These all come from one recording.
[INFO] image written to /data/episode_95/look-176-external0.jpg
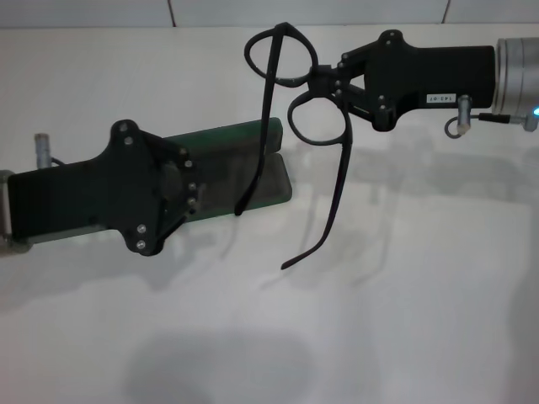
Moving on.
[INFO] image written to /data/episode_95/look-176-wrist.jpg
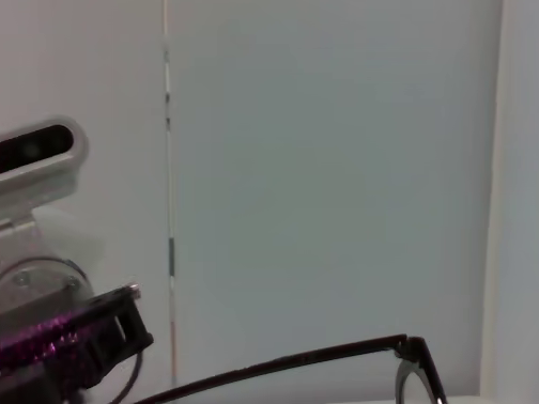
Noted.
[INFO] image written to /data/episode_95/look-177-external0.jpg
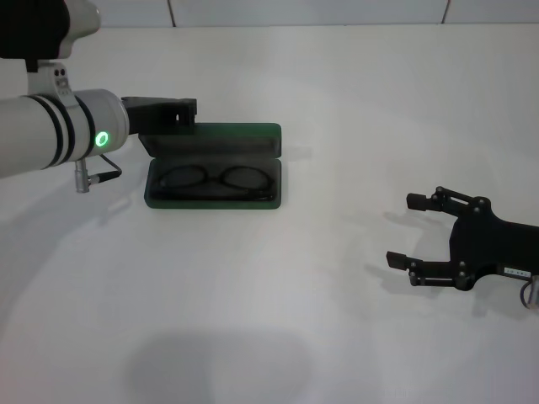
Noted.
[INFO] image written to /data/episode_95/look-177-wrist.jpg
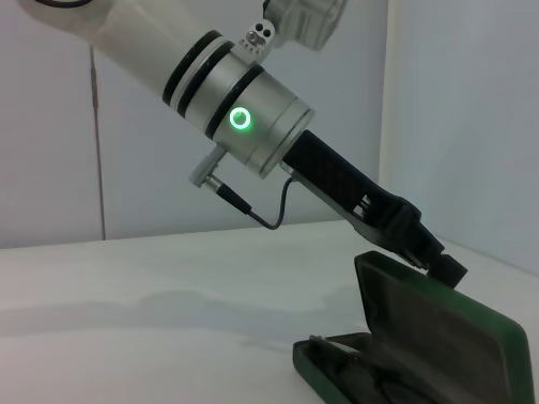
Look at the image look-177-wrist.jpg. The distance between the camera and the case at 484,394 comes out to 15.1 inches.
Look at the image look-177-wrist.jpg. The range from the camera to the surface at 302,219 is 37.6 inches.
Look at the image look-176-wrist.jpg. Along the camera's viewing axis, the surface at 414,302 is 32.7 inches out.
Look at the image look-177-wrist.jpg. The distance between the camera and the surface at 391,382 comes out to 17.0 inches.
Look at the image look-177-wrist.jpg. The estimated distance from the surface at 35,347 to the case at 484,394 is 13.5 inches.
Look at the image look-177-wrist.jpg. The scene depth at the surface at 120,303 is 24.3 inches.
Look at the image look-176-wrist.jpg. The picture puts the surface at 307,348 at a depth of 32.1 inches.
